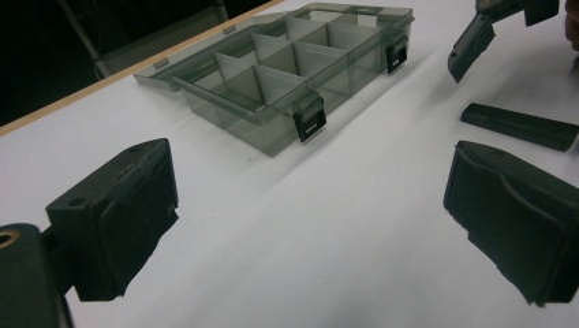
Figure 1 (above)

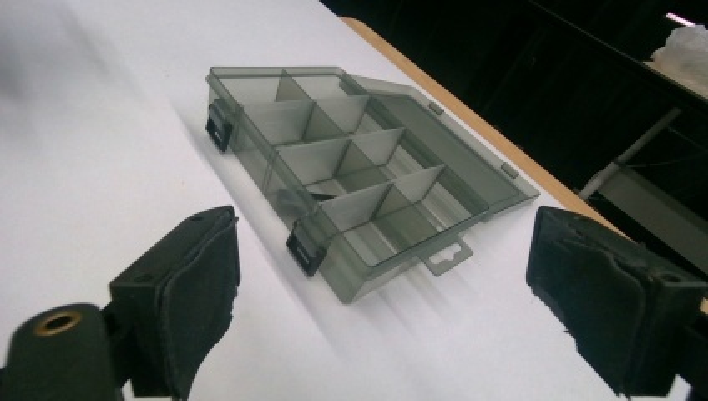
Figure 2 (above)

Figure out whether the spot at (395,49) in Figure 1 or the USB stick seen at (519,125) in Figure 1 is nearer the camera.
the USB stick seen at (519,125) in Figure 1
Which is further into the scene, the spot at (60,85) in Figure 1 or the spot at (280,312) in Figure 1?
the spot at (60,85) in Figure 1
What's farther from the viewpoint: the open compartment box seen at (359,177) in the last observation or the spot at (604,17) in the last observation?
the spot at (604,17) in the last observation
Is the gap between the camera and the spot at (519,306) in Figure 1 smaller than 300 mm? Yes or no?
yes
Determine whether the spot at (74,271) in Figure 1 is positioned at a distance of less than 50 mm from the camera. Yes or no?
no
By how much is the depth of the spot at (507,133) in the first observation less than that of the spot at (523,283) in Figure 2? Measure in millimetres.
92 mm
